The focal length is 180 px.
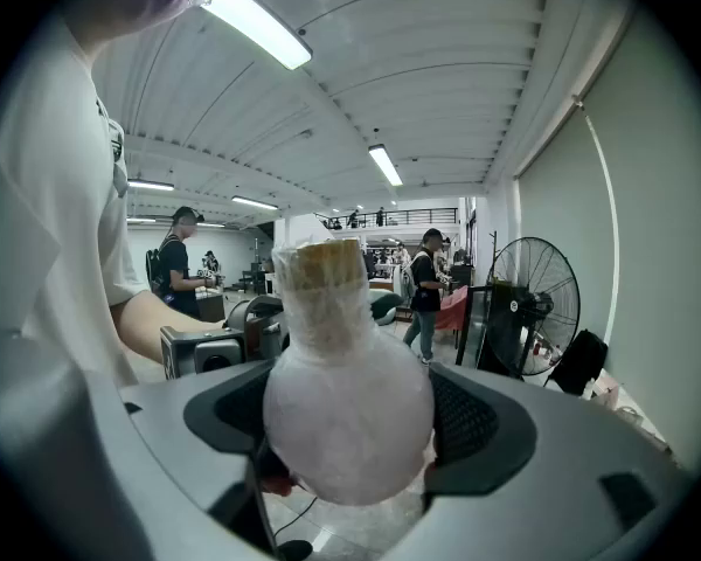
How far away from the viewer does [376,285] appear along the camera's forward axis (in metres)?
4.121

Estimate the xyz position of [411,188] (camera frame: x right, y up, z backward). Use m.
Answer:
(1.391, 2.095, -3.635)

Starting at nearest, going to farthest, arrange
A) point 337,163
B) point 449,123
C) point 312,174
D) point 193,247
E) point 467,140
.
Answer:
point 449,123
point 467,140
point 337,163
point 312,174
point 193,247

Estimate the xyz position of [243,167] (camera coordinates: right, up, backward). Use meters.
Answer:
(-1.828, 1.905, -2.448)

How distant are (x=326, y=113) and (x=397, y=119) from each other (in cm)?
81.8

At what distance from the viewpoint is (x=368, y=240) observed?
513.5 cm

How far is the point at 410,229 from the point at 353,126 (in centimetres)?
352.3

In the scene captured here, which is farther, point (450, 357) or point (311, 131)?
point (450, 357)

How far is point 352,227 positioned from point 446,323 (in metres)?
3.777

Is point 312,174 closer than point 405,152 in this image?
No

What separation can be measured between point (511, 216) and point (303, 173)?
365.4 centimetres

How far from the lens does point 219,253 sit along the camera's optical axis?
4964mm

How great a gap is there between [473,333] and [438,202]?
439.9 centimetres

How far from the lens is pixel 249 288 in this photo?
5380 mm

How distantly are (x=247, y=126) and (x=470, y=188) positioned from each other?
13.407 ft

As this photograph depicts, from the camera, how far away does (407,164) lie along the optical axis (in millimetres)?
2637

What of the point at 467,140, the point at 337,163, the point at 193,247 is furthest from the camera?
the point at 193,247

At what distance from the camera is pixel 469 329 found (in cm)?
152.3

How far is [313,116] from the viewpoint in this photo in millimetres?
1518

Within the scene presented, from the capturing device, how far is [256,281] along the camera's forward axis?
534.2 cm

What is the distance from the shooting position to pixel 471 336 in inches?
61.87

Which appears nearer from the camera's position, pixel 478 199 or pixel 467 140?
pixel 467 140

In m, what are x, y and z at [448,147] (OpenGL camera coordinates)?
(1.405, 1.926, -1.996)
